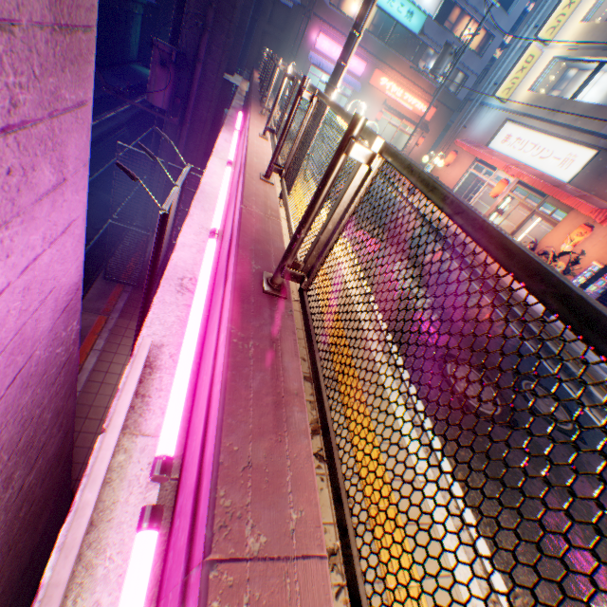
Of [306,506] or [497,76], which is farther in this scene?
[497,76]

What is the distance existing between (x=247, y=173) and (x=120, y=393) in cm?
322

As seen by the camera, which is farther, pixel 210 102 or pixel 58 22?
pixel 210 102

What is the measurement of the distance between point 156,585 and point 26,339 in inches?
67.0

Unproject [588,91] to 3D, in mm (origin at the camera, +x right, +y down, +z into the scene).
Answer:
(13477, -10024, 14352)

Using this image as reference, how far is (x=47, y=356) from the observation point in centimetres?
249

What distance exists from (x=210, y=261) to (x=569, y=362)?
934 centimetres

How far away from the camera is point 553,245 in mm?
12922

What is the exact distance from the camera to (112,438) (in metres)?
1.68

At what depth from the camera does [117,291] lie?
10688mm

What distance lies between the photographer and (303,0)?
22.7m

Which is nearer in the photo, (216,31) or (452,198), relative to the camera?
(452,198)

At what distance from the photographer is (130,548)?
1.54m

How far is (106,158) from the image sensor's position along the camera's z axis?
65.7ft

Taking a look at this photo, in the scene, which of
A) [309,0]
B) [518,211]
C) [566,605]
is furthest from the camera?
[309,0]

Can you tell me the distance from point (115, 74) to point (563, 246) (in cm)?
3956

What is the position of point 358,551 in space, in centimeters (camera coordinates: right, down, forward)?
(21, 92, 113)

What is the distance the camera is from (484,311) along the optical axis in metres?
8.38

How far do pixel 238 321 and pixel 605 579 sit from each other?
5000 mm

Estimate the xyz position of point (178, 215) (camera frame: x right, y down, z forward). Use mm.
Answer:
(-3161, -2223, 7691)

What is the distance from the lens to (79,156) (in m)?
2.00

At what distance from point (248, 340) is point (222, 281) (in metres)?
1.16

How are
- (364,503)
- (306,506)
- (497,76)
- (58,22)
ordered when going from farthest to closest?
(497,76) > (364,503) > (58,22) > (306,506)
